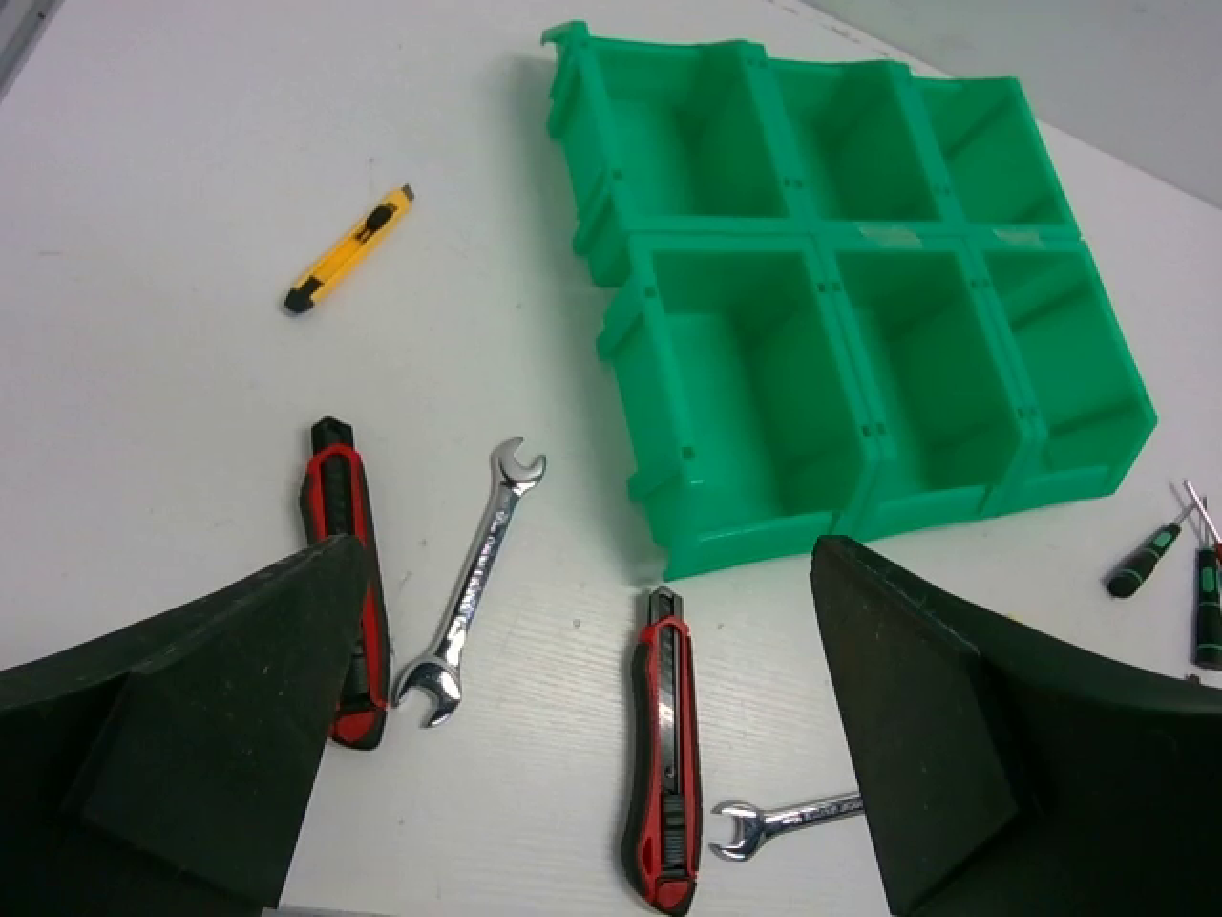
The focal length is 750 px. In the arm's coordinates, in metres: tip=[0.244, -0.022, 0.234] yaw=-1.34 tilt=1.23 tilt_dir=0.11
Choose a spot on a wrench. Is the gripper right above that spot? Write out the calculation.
Wrench: at (434, 673)
Spot straight below the gripper: (443, 650)
Gap right in the image ≈ -0.004 m
Gap up in the image ≈ -0.011 m
Image right, in the arm's axes = (cos(yaw), sin(yaw)) = (cos(-1.34), sin(-1.34)) = (0.229, -0.973)
Image up, in the arm's axes = (-sin(yaw), cos(yaw)) = (0.973, 0.229)
Move = gap right · image right + gap up · image up = -0.004 · (0.229, -0.973) + (-0.011) · (0.973, 0.229) = (-0.012, 0.001) m
Target = tip + move = (0.244, -0.022) + (-0.012, 0.001) = (0.232, -0.021) m
Length of the move = √((-0.012)² + 0.001²) = 0.012 m
Lined up (within 0.02 m)? 0.012 < 0.02, so yes
